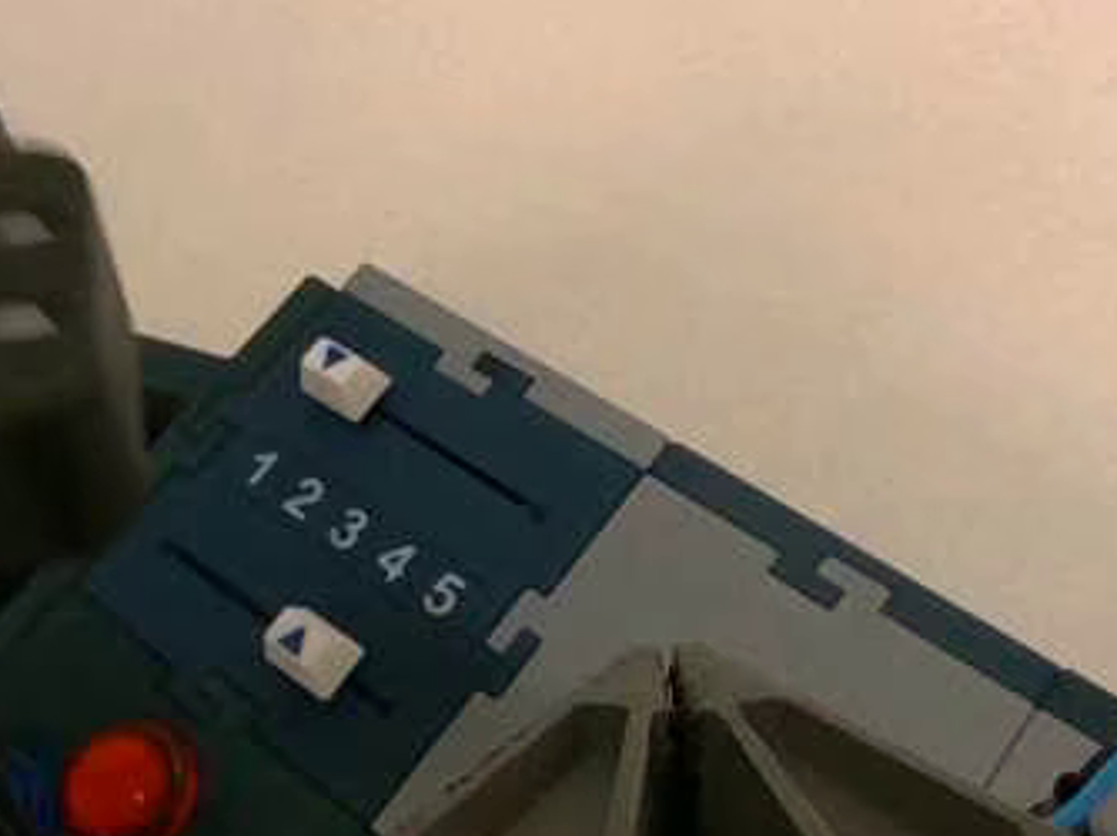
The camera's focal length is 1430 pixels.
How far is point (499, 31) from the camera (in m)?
0.517
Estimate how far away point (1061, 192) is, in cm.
44.1
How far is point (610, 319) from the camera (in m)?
0.448
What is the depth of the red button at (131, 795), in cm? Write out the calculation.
True size ≈ 3.0 cm
Edges: (61, 795), (198, 795)
Size in pixels = 198 − 61 = 137 px
Depth = focal length × true size / size in pixels = 1430 × 3.0 / 137 = 31.3 cm
